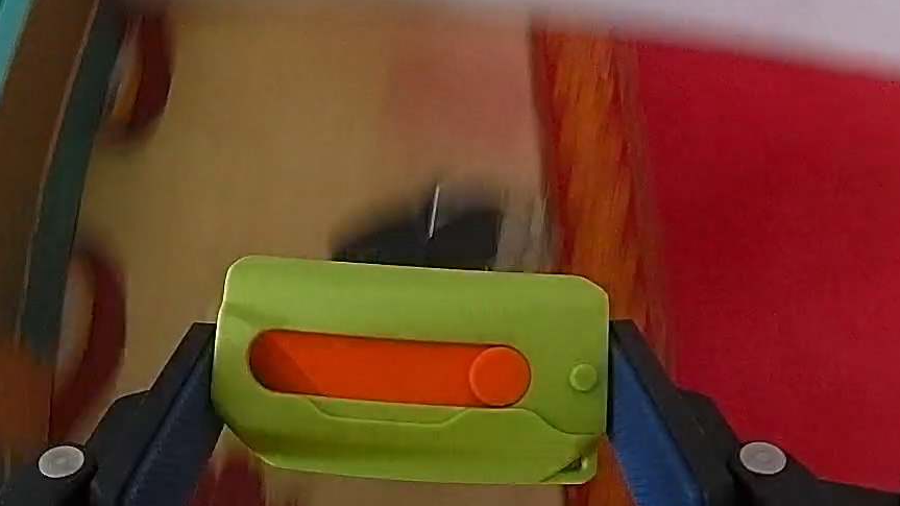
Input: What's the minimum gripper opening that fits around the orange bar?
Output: 0.4 inches.
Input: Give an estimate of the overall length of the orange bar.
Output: 1.8 inches.
